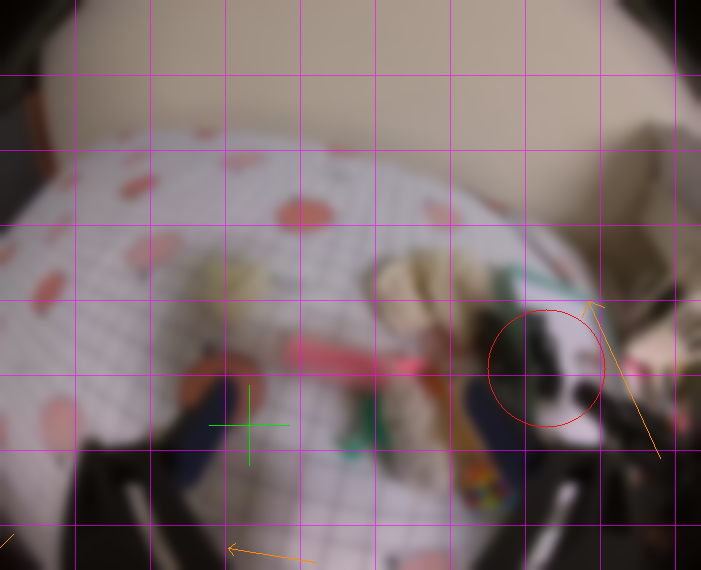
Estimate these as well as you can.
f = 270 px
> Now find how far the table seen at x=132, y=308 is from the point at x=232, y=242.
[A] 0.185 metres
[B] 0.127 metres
[B]
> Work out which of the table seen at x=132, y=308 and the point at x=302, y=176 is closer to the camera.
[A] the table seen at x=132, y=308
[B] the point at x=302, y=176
[A]
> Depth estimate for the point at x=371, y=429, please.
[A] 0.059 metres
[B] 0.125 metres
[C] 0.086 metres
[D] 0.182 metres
[D]
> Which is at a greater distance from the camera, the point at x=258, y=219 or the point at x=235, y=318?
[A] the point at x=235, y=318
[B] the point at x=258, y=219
[B]
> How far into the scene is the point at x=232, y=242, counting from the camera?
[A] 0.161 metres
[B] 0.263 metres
[B]
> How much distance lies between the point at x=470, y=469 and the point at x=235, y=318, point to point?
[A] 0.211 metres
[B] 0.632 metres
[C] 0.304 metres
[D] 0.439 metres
[A]
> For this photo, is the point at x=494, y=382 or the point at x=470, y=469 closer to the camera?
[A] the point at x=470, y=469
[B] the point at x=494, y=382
[A]
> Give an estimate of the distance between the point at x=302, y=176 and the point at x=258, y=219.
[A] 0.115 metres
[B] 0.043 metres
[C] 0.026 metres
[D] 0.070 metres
[A]
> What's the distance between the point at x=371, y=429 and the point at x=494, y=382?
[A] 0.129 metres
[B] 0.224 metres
[A]
